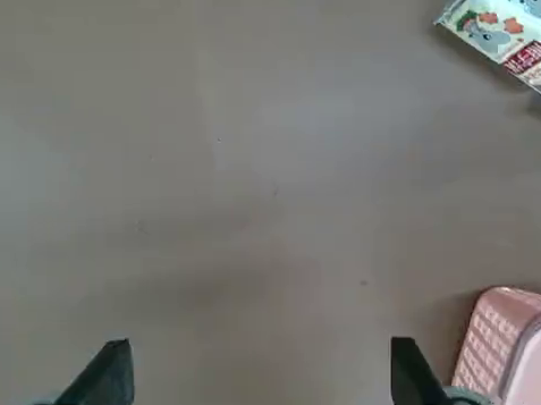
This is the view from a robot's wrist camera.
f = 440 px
Relative to the camera, point (385,182) sits at a depth of 59.2cm.
Comparing point (527,38) with point (203,72), the object at greater depth is point (203,72).
In this image, the depth of point (451,124) is roughly 57.8cm.
The depth of point (81,337) is 63.7cm.
From the lens, point (194,52) is about 58.5cm away.
The depth of point (278,379) is 63.0cm.
